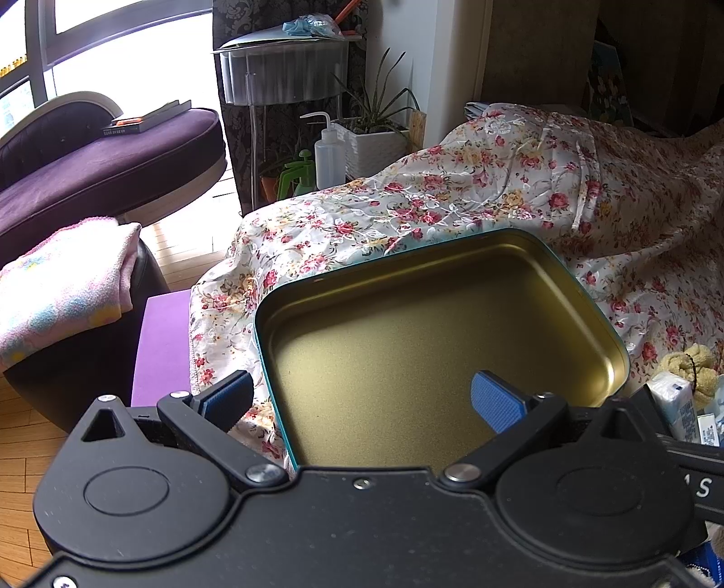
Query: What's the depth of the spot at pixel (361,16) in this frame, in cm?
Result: 69.0 centimetres.
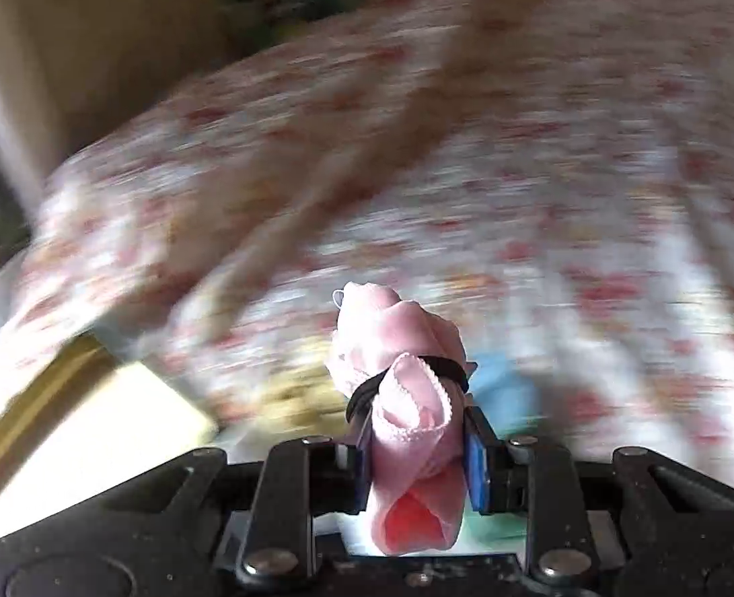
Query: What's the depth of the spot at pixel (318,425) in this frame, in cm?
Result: 30.9 centimetres.
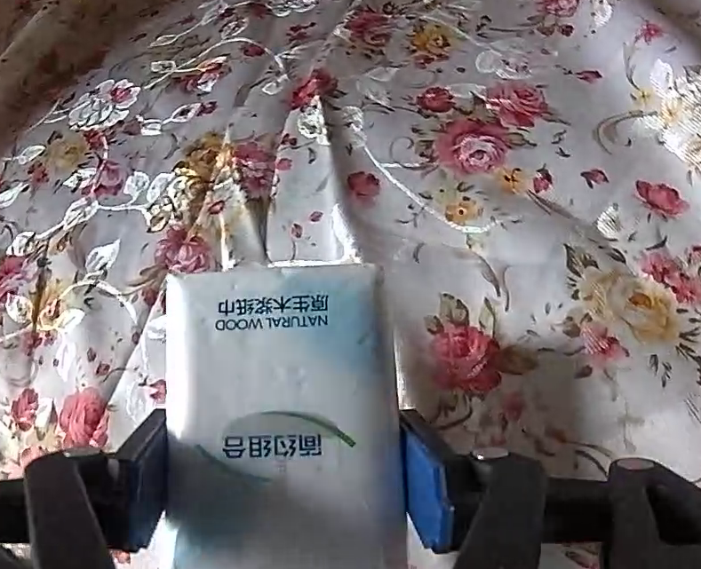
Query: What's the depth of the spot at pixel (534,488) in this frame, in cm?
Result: 8.6 centimetres.
